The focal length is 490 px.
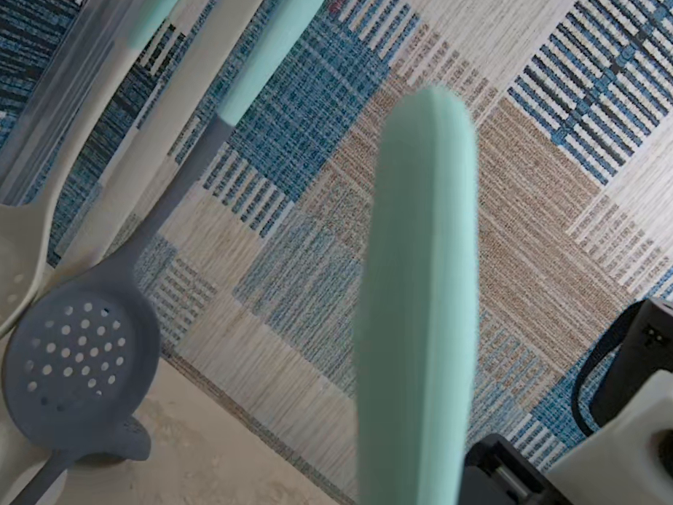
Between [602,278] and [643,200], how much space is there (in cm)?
9.6

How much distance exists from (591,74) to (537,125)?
7.6cm

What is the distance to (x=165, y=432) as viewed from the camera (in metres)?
0.522

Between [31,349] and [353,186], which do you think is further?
[353,186]

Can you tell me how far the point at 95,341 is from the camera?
11.86 inches

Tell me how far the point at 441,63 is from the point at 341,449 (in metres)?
0.474

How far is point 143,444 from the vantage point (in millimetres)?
443

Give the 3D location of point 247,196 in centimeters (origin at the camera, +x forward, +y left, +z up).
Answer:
(64.2, 10.6, 6.2)

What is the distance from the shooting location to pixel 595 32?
540mm

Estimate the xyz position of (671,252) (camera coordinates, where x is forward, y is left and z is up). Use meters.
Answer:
(0.547, -0.404, 0.001)

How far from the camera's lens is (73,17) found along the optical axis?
25.25 inches

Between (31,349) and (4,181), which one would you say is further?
(4,181)

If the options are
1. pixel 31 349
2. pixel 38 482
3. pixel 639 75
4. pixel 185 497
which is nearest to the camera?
pixel 31 349

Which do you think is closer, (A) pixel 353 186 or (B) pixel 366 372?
(B) pixel 366 372

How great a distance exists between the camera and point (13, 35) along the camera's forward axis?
0.600 meters

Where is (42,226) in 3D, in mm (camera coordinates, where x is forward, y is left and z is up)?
(305, 164, 11)

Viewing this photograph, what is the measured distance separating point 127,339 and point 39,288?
2.13 inches

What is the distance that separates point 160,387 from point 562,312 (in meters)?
0.487

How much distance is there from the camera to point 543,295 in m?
0.578

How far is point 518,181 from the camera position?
57.1 centimetres

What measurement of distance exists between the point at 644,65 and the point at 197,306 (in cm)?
60.4

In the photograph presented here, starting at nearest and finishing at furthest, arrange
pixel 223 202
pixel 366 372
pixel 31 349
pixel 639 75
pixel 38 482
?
1. pixel 366 372
2. pixel 31 349
3. pixel 38 482
4. pixel 639 75
5. pixel 223 202

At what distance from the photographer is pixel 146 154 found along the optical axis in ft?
1.000
